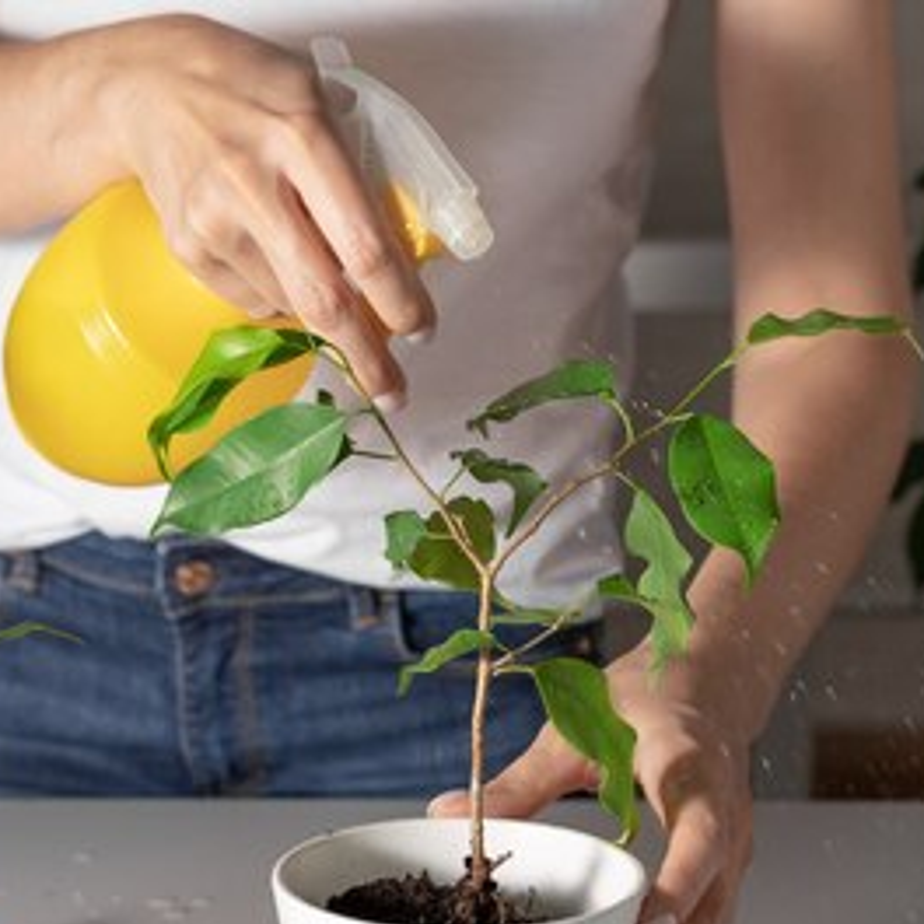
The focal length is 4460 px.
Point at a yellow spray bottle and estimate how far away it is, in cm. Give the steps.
Position in the image: (162, 313)
Edge pixels: (12, 414), (439, 138)
Apparent span = sqrt((439 - 12)**2 + (414 - 138)**2) = 508 px
Physical span ~ 18.7 cm
Depth = focal length * physical span / apparent span = 4460 * 18.7 / 508 = 164.2 cm
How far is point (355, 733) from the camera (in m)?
1.928
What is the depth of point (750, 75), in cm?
187.8
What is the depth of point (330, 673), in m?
1.924
